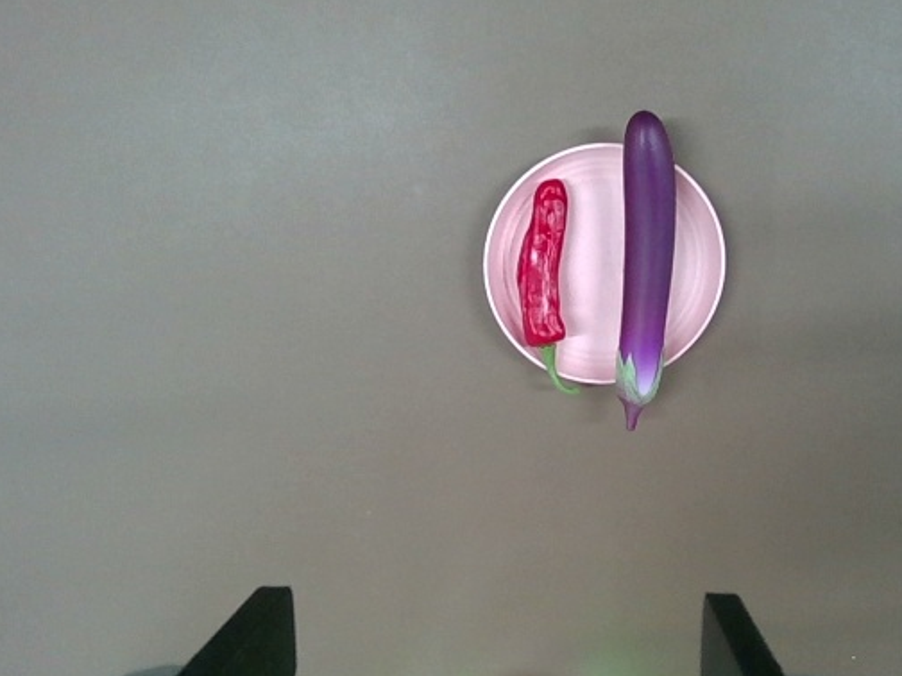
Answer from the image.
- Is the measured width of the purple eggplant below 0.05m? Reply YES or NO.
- YES
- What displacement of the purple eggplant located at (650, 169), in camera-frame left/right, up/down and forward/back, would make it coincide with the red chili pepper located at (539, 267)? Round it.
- left by 0.08m / down by 0.06m / forward by 0.05m
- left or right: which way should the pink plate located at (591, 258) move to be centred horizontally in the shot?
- left
